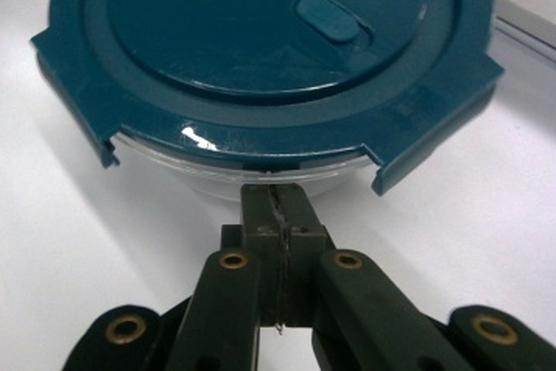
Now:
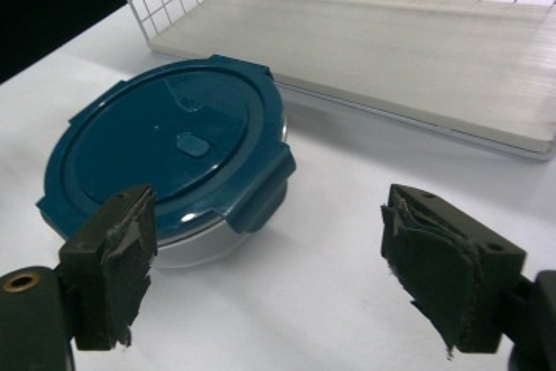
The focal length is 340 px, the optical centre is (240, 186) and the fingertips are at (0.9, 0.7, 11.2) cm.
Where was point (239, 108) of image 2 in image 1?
out of view
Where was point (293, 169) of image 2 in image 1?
[479, 110]
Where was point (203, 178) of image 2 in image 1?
[343, 84]
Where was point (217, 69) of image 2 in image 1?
out of view
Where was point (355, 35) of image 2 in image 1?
out of view
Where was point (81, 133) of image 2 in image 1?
out of view
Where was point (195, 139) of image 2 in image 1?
[333, 8]
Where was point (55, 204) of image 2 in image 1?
[66, 50]
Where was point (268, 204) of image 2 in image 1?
[422, 157]
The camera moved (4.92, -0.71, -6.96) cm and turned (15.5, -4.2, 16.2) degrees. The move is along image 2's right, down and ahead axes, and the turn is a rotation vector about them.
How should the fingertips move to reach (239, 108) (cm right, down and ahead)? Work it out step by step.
Match in image 1: out of view, so can't triangulate
Depth by eye ≈ 19.7 cm
Right of the camera = (x - centre x) · depth / focal length = (239 - 240) · 19.7 / 340 = -0.1 cm
Down from the camera = (y - centre y) · depth / focal length = (108 - 186) · 19.7 / 340 = -4.5 cm
From the fingertips = (right, down, depth) - fingertips = (-0.1, -4.5, 19.7) - (0.9, 0.7, 11.2) = (-1.0, -5.2, 8.5) cm
Between the fingers? no
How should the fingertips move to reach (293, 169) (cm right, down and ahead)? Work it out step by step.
Match in image 1: (479, 110)
Lens distortion: small
Corrected for the turn = (479, 110) rotated by (-15.5, 4.2, -16.2) degrees = (486, 134)
Disparity in x = 486 - 293 = 193 px
Pixels from centre = 486 - 240 = 246 px
Depth = (focal length · move right - pixels from centre · move ahead) / disparity = (340 · 4.92 - 246 · (-6.96)) / 193 = (1672.8 - (-1712.16)) / 193 = 3384.96 / 193 = 17.5 cm
Right of the camera = (x - centre x) · depth / focal length = (293 - 240) · 17.5 / 340 = 2.7 cm
Down from the camera = (y - centre y) · depth / focal length = (169 - 186) · 17.5 / 340 = -0.9 cm
From the fingertips = (right, down, depth) - fingertips = (2.7, -0.9, 17.5) - (0.9, 0.7, 11.2) = (1.8, -1.6, 6.3) cm
Between the fingers? no
